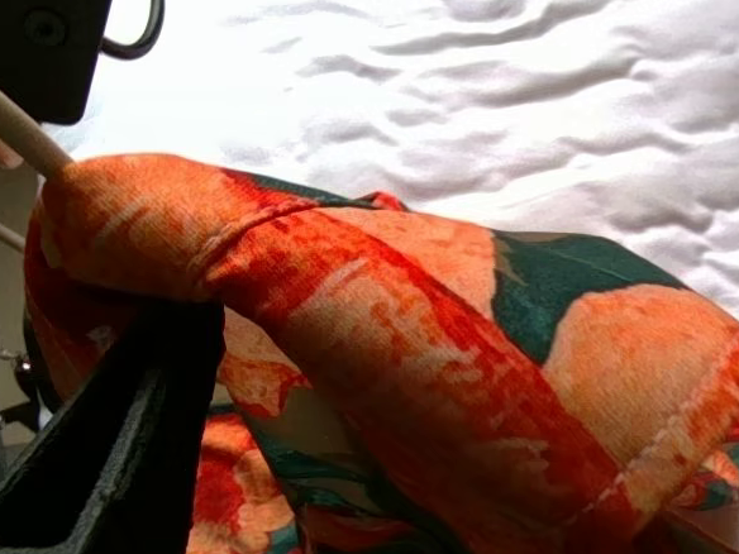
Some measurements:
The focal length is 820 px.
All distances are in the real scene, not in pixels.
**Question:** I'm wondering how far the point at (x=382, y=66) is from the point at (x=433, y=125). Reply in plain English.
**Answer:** 0.069 meters or so.

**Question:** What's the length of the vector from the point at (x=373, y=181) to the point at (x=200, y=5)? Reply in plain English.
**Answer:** Around 0.231 meters.

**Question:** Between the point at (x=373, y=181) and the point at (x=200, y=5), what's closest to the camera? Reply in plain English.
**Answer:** Looks like the point at (x=373, y=181).

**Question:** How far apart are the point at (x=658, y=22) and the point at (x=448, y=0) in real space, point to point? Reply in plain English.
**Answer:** Close to 0.166 meters.

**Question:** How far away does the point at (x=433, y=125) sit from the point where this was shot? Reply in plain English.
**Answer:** 0.617 meters.

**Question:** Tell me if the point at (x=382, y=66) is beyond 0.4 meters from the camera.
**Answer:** Yep

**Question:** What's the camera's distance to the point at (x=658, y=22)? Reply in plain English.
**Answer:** Roughly 0.617 meters.

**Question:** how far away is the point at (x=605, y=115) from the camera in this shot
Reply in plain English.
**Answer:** 0.594 meters from the camera.

